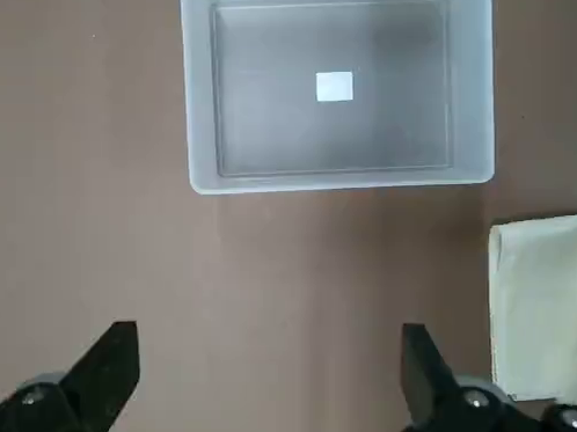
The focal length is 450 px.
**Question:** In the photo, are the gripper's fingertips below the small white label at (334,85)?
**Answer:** Yes.

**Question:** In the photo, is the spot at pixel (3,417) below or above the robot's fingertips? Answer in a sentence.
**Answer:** In the photo, the spot at pixel (3,417) is below the robot's fingertips.

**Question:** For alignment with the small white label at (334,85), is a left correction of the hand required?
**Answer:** No.

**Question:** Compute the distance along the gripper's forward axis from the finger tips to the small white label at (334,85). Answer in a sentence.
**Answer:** Along the tool axis, the small white label at (334,85) sits beyond the tool tip by 429 millimetres.

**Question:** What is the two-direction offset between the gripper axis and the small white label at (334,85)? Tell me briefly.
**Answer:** You'd move 49 millimetres right and 123 millimetres up.

